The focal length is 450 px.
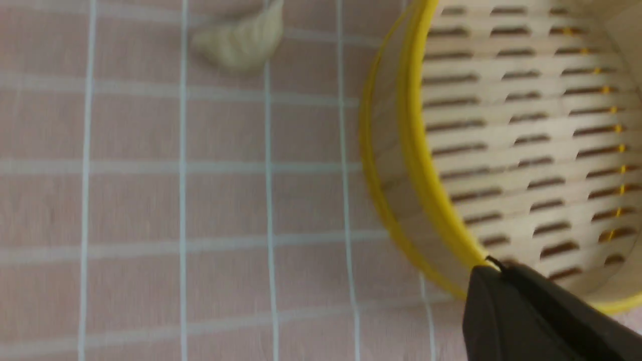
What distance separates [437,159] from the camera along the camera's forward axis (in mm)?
278

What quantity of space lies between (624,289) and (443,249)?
4.55 inches

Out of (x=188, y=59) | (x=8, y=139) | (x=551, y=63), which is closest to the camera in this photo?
(x=8, y=139)

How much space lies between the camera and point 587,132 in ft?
1.060

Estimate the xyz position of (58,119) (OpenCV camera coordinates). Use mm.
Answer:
(-143, -36, 246)

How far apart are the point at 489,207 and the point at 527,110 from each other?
0.077 metres

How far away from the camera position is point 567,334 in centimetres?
8.7

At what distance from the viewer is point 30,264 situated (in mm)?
231

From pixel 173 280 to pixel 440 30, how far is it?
22.7cm

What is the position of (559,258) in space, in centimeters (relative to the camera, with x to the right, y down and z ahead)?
(14.9, 4.6, 28.8)

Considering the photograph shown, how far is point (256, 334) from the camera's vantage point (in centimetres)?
25.7

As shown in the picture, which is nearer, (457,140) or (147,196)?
(147,196)

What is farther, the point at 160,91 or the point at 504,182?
the point at 504,182

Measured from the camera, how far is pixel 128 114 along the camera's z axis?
10.11 inches

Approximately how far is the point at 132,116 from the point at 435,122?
0.588 ft

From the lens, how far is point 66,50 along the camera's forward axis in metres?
0.252

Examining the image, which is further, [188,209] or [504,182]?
[504,182]

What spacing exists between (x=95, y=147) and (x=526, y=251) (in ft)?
0.852

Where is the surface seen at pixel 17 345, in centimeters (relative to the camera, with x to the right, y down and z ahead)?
(-15.1, 7.9, 22.3)

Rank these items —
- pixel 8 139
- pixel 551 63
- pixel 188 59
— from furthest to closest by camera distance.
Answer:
pixel 551 63
pixel 188 59
pixel 8 139

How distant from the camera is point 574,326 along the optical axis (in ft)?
0.291

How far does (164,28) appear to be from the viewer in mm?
271

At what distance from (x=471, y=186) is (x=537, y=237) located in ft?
0.179
